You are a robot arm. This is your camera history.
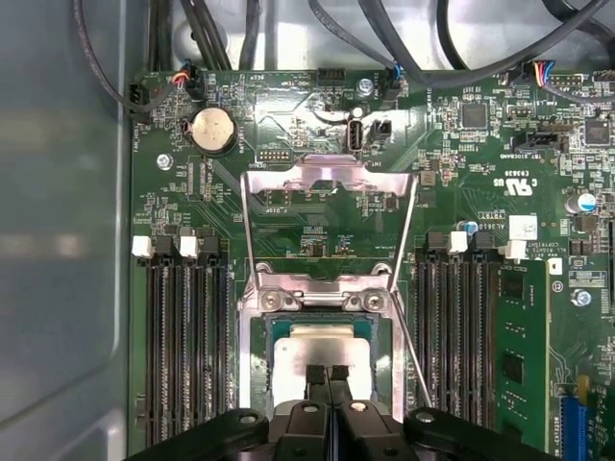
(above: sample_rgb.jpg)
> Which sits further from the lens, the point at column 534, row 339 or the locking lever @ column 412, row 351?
The locking lever @ column 412, row 351
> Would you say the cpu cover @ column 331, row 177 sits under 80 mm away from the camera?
No
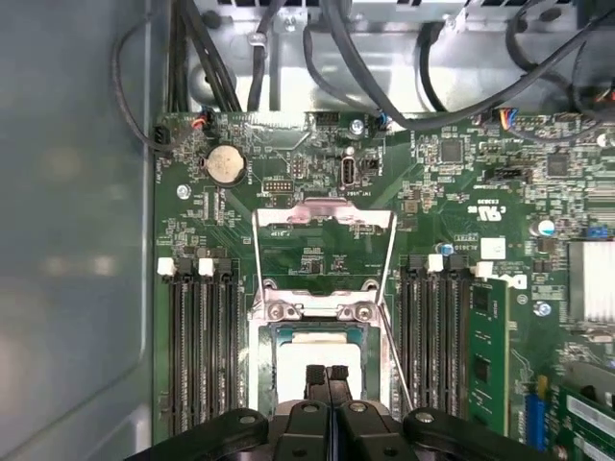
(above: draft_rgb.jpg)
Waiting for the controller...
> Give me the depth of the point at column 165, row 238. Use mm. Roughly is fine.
208 mm
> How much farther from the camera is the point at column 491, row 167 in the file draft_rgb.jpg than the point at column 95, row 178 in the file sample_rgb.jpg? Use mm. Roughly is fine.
52 mm
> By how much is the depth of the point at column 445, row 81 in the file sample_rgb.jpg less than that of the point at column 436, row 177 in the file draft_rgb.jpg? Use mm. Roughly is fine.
39 mm
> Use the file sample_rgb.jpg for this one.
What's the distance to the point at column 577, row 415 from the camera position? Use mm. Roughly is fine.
166 mm
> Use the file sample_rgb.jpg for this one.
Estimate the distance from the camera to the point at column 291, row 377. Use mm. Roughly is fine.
159 mm
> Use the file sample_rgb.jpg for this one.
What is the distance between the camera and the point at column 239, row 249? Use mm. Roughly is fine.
178 mm
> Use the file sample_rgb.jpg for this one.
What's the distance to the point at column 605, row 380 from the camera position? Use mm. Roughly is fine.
174 mm
